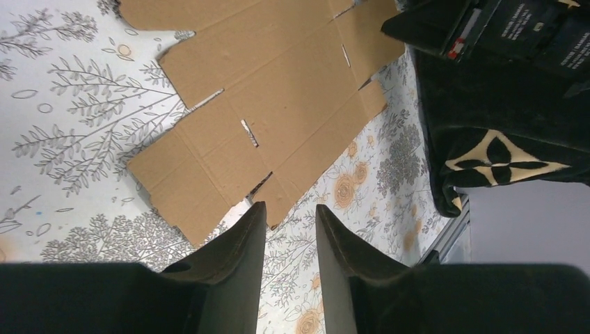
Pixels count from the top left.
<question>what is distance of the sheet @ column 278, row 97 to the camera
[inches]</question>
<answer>around 11.9 inches</answer>
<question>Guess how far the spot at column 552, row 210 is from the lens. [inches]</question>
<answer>around 24.4 inches</answer>
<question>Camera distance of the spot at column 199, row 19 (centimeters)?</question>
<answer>around 23.9 centimeters</answer>
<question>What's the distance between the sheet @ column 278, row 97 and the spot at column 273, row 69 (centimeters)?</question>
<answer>around 2.7 centimeters</answer>
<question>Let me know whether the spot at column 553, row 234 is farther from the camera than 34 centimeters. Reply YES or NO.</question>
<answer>YES</answer>
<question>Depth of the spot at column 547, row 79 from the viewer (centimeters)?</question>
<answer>around 39.5 centimeters</answer>
